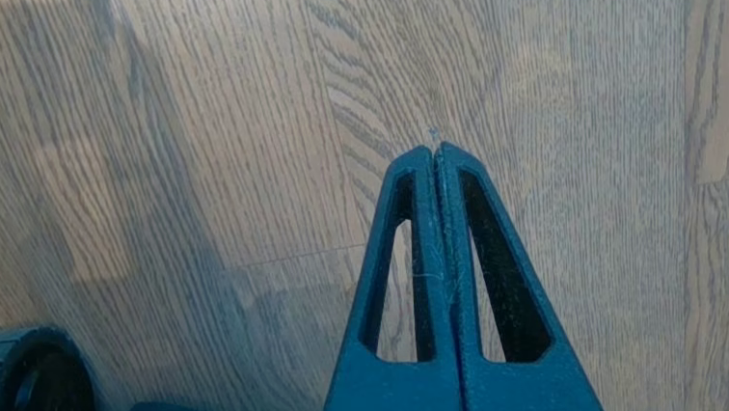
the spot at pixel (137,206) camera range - 49.1 centimetres
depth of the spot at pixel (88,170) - 47.9 centimetres
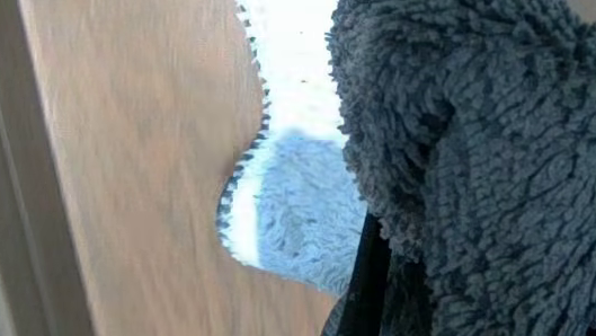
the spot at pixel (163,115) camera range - 38.4 centimetres
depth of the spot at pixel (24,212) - 38.8 centimetres
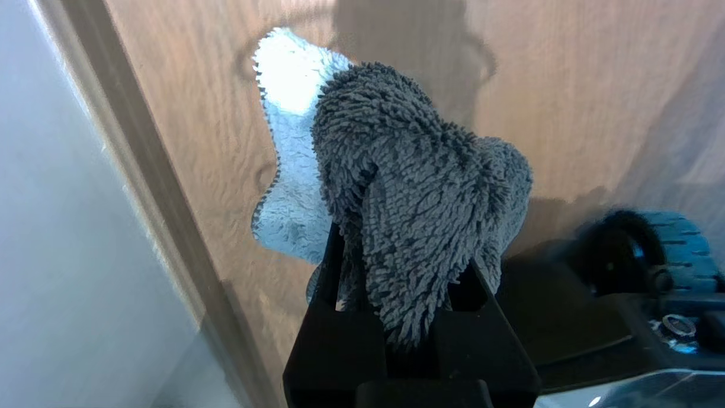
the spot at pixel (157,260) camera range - 47.2 centimetres
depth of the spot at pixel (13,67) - 29.6 centimetres
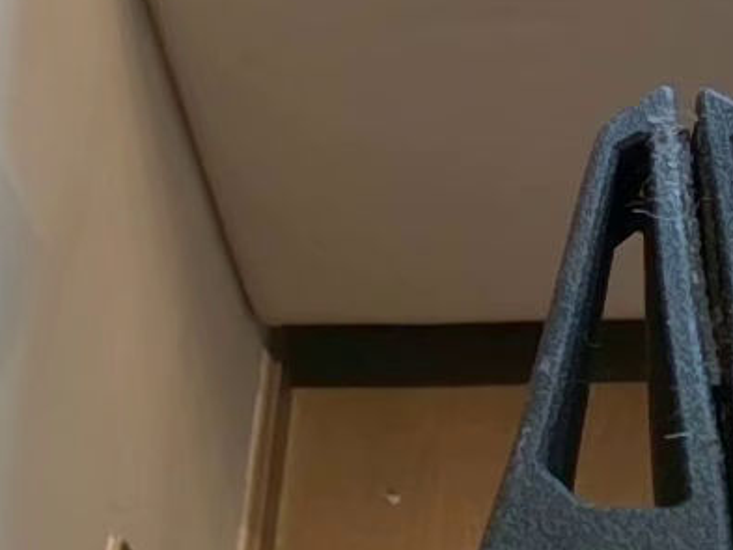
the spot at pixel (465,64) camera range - 88.3 centimetres
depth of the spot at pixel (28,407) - 67.0 centimetres
